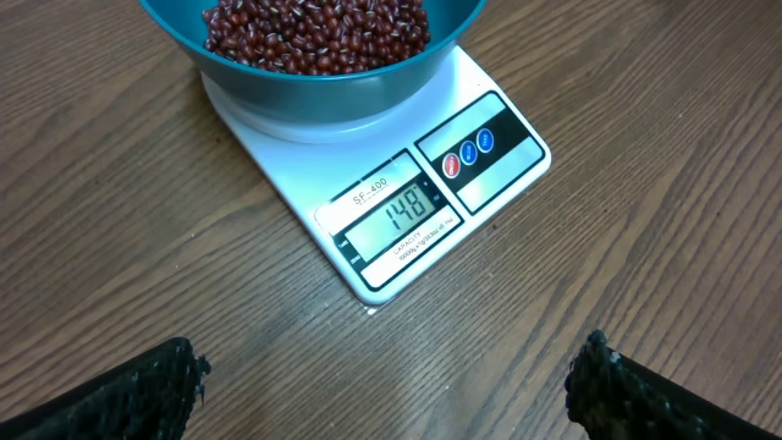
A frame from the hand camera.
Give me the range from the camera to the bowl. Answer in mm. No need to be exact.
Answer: About 169 millimeters
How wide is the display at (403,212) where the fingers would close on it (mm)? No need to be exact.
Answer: About 20 millimeters
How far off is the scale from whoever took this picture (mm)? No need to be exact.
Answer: About 229 millimeters
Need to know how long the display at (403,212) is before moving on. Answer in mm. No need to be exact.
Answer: About 51 millimeters
